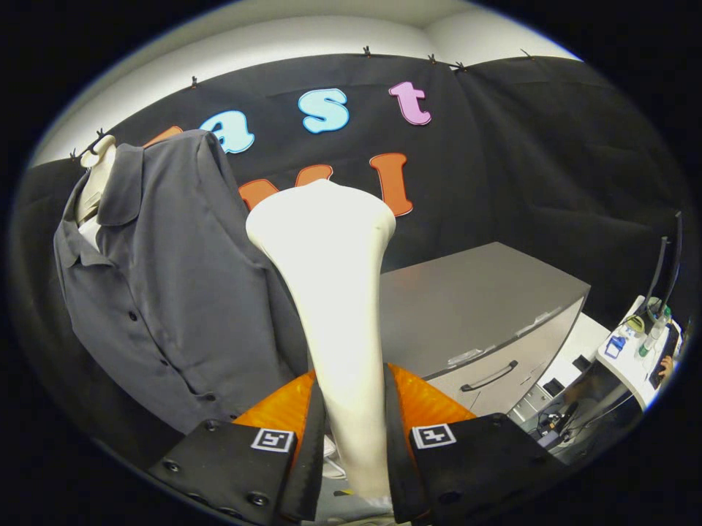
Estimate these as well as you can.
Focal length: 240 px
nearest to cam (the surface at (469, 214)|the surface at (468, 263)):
The surface at (468, 263)
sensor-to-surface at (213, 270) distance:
264mm
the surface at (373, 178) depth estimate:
972mm
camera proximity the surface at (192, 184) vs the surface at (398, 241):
The surface at (192, 184)
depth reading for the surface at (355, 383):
105mm
